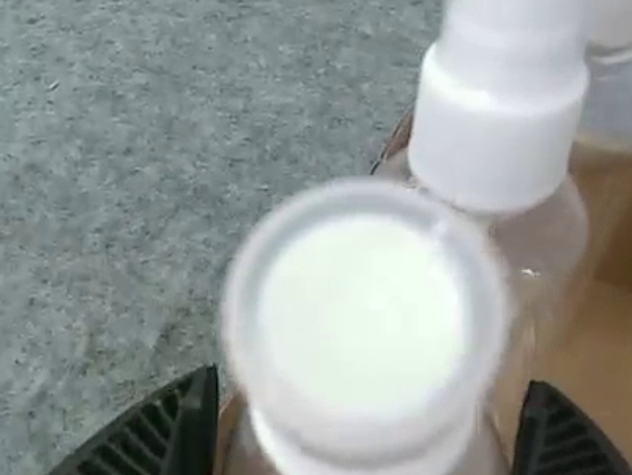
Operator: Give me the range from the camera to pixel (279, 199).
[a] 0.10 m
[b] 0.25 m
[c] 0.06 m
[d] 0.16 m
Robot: b
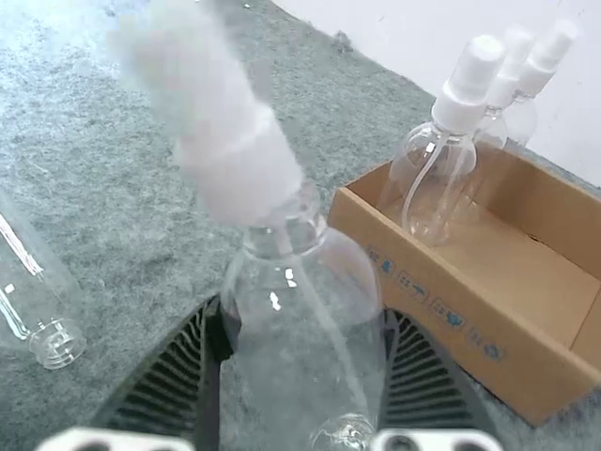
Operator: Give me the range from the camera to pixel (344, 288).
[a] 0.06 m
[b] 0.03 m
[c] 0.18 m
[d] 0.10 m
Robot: d
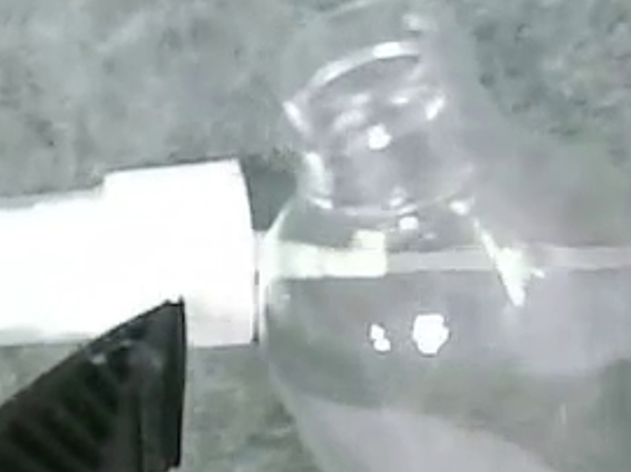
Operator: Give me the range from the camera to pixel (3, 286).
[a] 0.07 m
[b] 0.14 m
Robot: b
